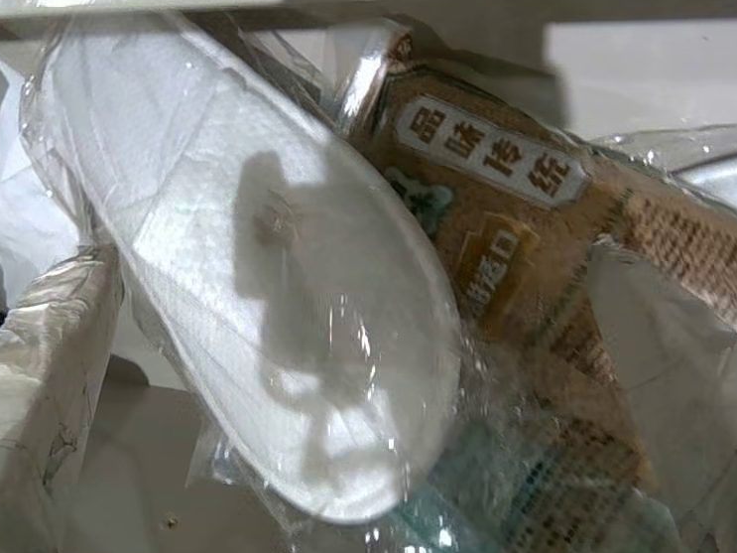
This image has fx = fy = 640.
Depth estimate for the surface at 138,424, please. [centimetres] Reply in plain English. Along the camera's viewing axis, the surface at 138,424 is 36.6 centimetres out.
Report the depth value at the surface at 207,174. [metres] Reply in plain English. In camera coordinates, the surface at 207,174 has a depth of 0.243 metres.
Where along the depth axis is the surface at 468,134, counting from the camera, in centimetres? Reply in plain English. The surface at 468,134 appears at a camera distance of 27.1 centimetres.
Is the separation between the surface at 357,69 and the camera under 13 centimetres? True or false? False.
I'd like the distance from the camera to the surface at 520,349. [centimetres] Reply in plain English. Along the camera's viewing axis, the surface at 520,349 is 26.1 centimetres out.
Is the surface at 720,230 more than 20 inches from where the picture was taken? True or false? False.
